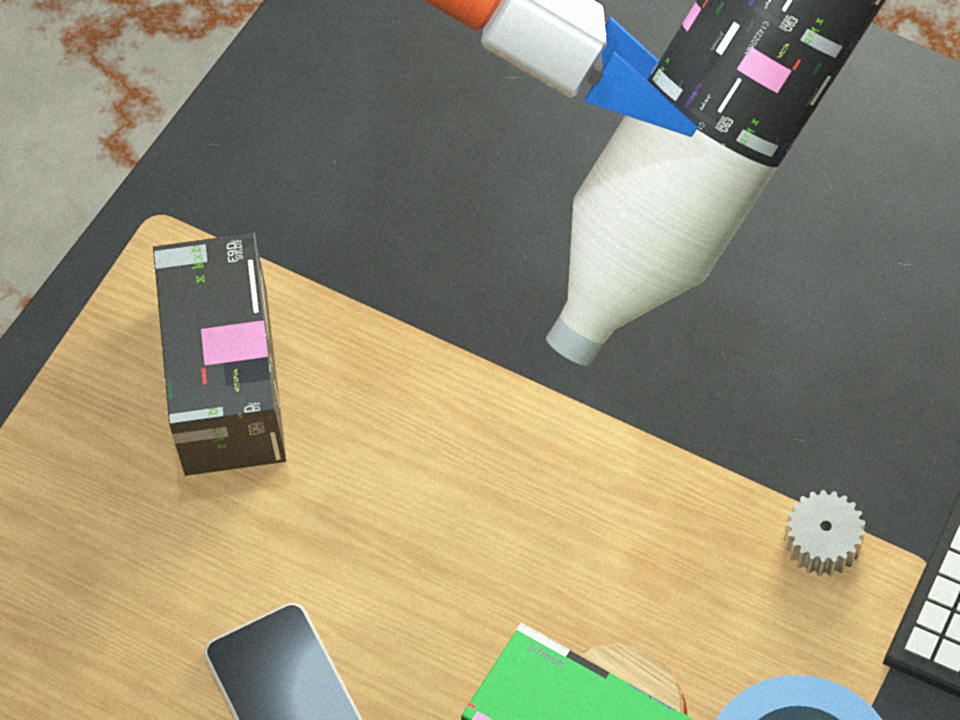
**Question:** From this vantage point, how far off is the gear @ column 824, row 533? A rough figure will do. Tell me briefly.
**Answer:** The depth of the gear @ column 824, row 533 is 1.6 m.

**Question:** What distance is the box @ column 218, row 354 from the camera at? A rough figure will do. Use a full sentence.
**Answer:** The range from the camera to the box @ column 218, row 354 is 1.6 m.

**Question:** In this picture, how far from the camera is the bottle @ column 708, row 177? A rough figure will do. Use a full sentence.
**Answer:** The camera's distance to the bottle @ column 708, row 177 comes out to 1.4 m.

